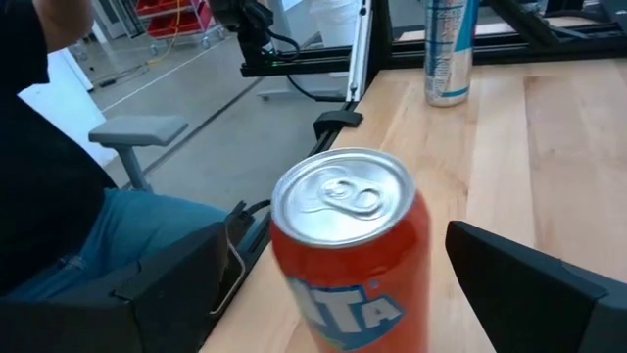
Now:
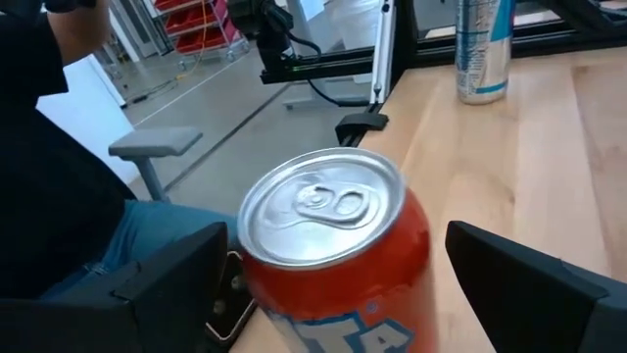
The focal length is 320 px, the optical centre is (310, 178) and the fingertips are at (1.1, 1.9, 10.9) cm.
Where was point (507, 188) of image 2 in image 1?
[463, 183]
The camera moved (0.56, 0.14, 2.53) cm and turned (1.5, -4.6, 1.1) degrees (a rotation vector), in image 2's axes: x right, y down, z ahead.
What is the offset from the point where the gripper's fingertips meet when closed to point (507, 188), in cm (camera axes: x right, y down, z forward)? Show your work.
Match in image 1: (463, 183)
Lens distortion: small, but the point shifts too little to triangulate reliably
Estimated depth ≈ 24.1 cm
Right of the camera ≈ 15.1 cm
Down from the camera ≈ 0.8 cm
From the fingertips = (right, down, depth) − fingertips = (15.1, 0.8, 24.1) − (1.1, 1.9, 10.9) = (14.0, -1.1, 13.2) cm
Would the fingertips close on that exact spot? no
